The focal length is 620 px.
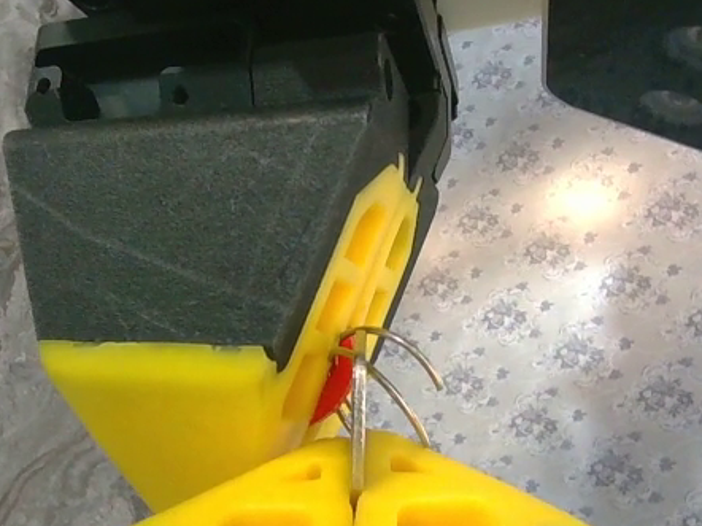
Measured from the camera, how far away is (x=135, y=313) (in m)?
0.083

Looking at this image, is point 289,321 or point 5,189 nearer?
point 289,321

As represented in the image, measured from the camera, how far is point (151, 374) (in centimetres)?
8.1

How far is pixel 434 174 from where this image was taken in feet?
0.396

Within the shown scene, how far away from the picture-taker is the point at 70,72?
4.04 inches

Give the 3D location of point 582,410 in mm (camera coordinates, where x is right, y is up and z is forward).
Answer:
(236, -150, 642)

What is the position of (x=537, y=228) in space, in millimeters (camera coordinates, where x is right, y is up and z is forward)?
(210, 40, 701)

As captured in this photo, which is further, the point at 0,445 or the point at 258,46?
the point at 0,445

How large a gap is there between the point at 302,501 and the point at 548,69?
7.8 centimetres

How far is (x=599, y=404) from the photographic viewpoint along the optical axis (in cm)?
63.6

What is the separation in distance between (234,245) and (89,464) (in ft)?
1.390

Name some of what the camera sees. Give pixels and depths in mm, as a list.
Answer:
- red key [332, 390]: 101 mm

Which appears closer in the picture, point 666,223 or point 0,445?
point 0,445

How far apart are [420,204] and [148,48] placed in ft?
0.179

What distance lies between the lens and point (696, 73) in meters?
0.087

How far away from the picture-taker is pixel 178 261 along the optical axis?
8.2 cm

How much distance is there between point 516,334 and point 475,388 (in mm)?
75

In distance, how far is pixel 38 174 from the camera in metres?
0.090
